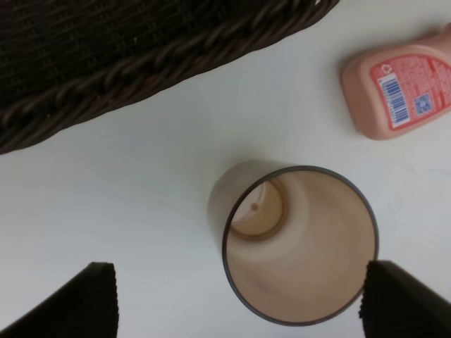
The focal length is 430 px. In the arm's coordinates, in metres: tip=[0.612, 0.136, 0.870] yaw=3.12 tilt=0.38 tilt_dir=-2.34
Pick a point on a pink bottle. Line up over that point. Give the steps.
Pink bottle: at (399, 87)
Where the gripper would land: (172, 192)
Error right in the image ≈ 0.130 m
Error up in the image ≈ 0.062 m
Image right, in the arm's axes = (cos(yaw), sin(yaw)) = (cos(3.12), sin(3.12)) = (-1.000, 0.022)
Image up, in the arm's axes = (-sin(yaw), cos(yaw)) = (-0.022, -1.000)
Move = error right · image right + error up · image up = 0.130 · (-1.000, 0.022) + 0.062 · (-0.022, -1.000) = (-0.131, -0.059) m
Target = tip + move = (0.612, 0.136) + (-0.131, -0.059) = (0.481, 0.077) m
Distance to move = √((-0.131)² + (-0.059)²) = 0.144 m
Lined up to begin with (within 0.02 m)? 0.144 ≥ 0.02, so no
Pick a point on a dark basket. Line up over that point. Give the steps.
Dark basket: at (106, 77)
Where the gripper would land: (172, 192)
Error right in the image ≈ -0.035 m
Error up in the image ≈ 0.060 m
Image right, in the arm's axes = (cos(yaw), sin(yaw)) = (cos(3.12), sin(3.12)) = (-1.000, 0.022)
Image up, in the arm's axes = (-sin(yaw), cos(yaw)) = (-0.022, -1.000)
Move = error right · image right + error up · image up = -0.035 · (-1.000, 0.022) + 0.060 · (-0.022, -1.000) = (0.034, -0.061) m
Target = tip + move = (0.612, 0.136) + (0.034, -0.061) = (0.646, 0.075) m
Distance to move = √(0.034² + (-0.061)²) = 0.070 m
Lined up to begin with (within 0.02 m)? 0.070 ≥ 0.02, so no
